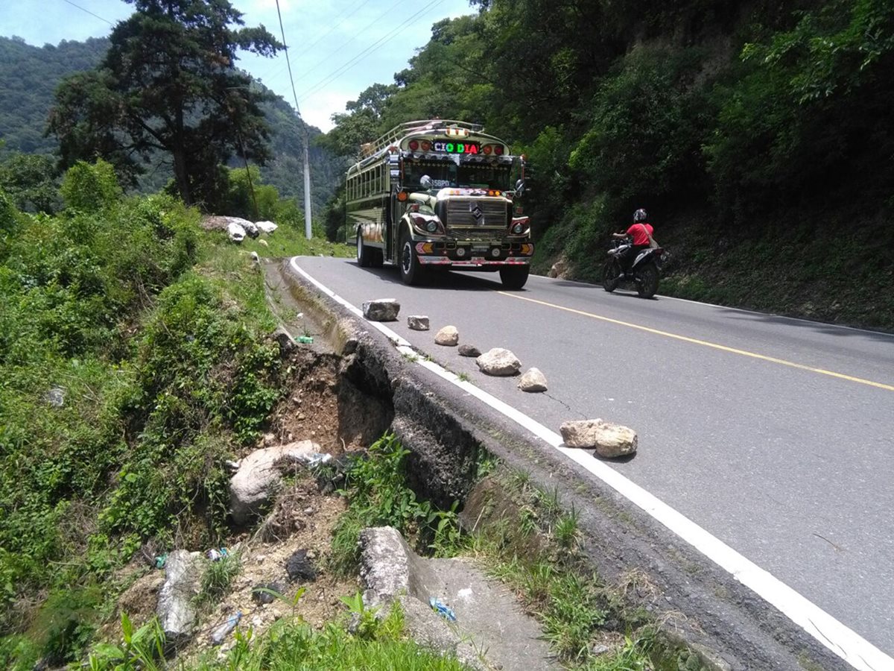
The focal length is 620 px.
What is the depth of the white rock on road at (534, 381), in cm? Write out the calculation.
Edge pixels: (517, 384), (547, 384)
Actual span: about 25.5 cm
Span in the image = 547 - 517 = 30 px
Depth = focal length * actual span / span in the image = 620 * 25.5 / 30 = 527.0 cm
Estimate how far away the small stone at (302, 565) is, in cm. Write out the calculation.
Edge pixels: (301, 548), (301, 582)
Actual span: about 22.8 cm
Span in the image = 582 - 548 = 34 px
Depth = focal length * actual span / span in the image = 620 * 22.8 / 34 = 415.8 cm
